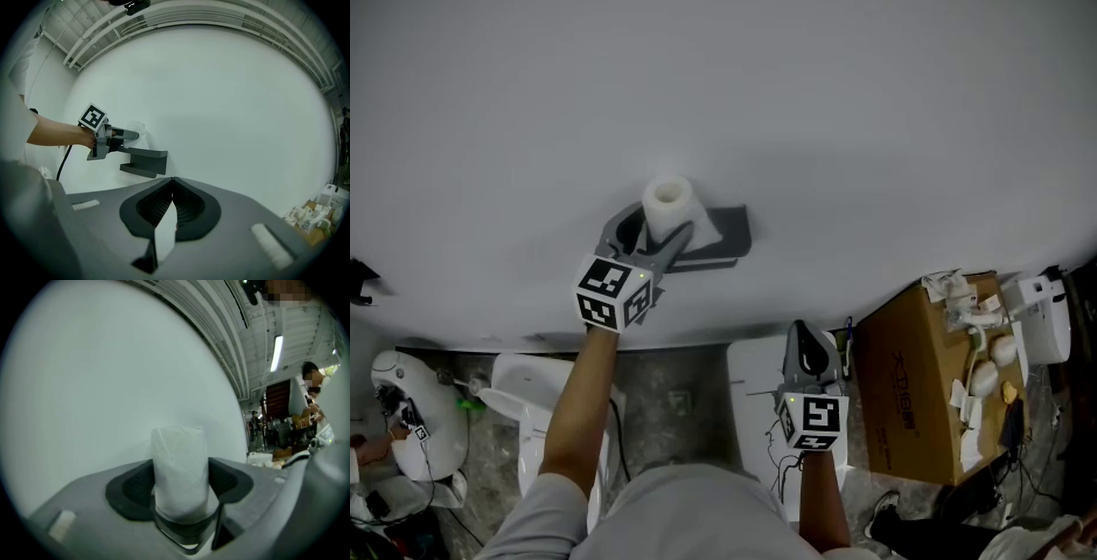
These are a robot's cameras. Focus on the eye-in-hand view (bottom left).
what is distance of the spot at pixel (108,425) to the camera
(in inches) 3.4 inches.
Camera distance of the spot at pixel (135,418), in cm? 11.6 centimetres.
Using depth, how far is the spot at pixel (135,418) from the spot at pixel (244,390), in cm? 350.4 centimetres.
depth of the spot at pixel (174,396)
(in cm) 19.2 centimetres.
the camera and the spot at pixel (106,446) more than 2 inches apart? Yes.
